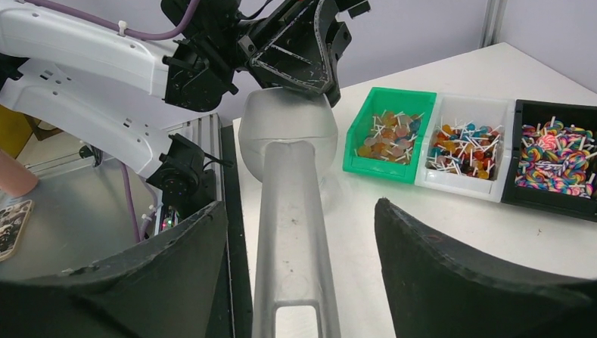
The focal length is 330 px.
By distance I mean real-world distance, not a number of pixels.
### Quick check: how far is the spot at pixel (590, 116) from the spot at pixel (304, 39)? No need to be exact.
Around 470 millimeters.

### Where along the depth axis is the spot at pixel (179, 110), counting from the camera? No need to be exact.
Around 800 millimeters.

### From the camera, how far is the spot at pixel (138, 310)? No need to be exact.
Around 72 millimeters.

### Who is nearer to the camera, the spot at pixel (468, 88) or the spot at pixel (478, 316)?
The spot at pixel (478, 316).

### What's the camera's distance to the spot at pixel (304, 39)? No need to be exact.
Around 292 millimeters.

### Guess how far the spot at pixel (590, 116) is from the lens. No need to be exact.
Around 477 millimeters.

